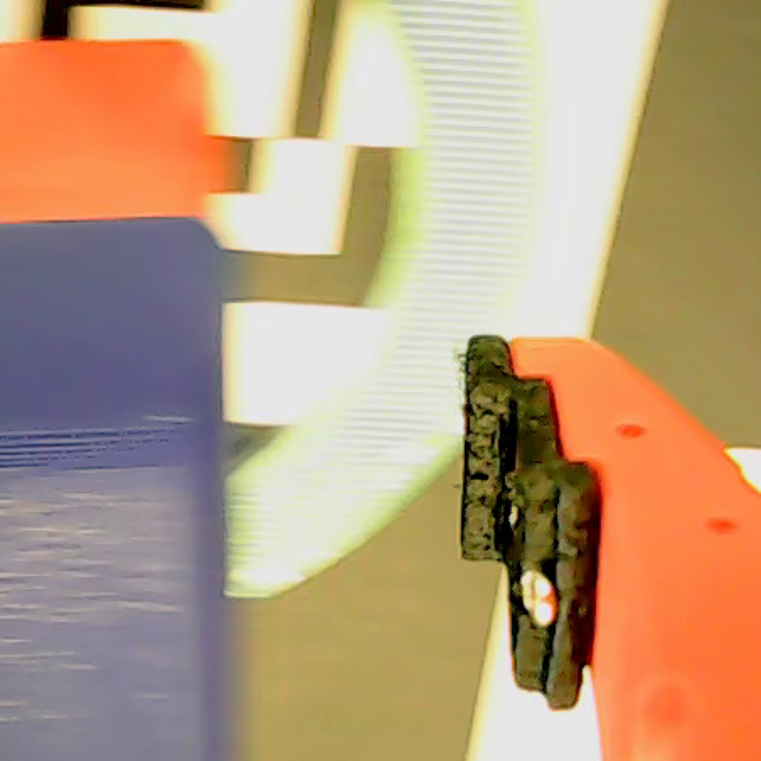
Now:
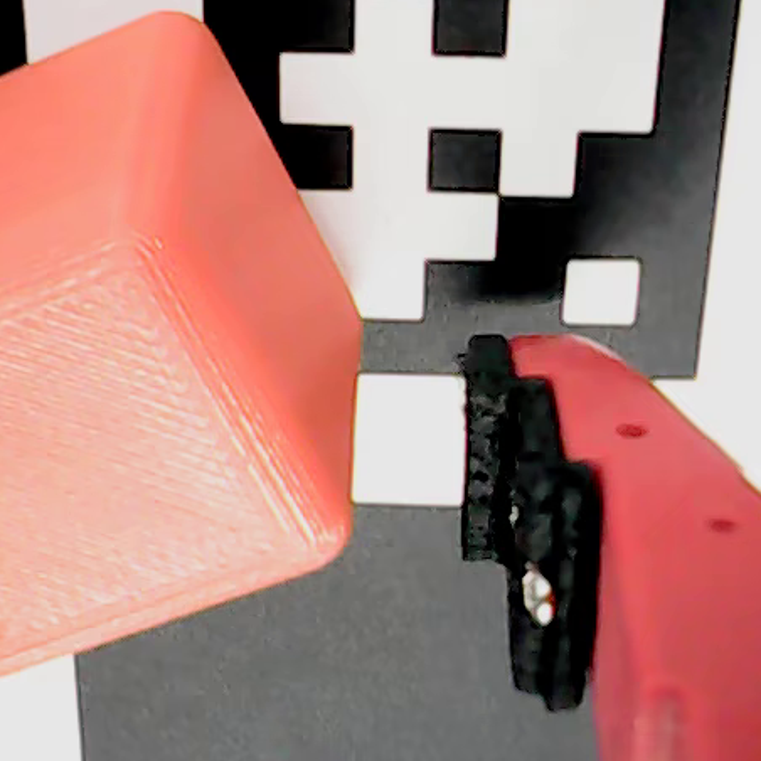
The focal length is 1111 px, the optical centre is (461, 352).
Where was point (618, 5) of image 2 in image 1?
out of view
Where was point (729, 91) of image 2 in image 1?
out of view
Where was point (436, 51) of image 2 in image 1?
out of view
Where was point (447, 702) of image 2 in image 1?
out of view
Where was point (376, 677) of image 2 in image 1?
out of view
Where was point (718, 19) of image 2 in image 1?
out of view
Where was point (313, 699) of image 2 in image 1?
out of view
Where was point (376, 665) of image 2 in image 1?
out of view
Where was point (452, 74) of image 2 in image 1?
out of view
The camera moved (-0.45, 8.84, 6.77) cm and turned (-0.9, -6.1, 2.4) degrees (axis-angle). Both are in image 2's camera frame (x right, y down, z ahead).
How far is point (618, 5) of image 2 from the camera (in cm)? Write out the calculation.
Same point in image 1: out of view, so can't triangulate
Depth by eye ~ 7.8 cm
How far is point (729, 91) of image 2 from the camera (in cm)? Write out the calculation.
Same point in image 1: out of view, so can't triangulate
Depth by eye ~ 8.1 cm
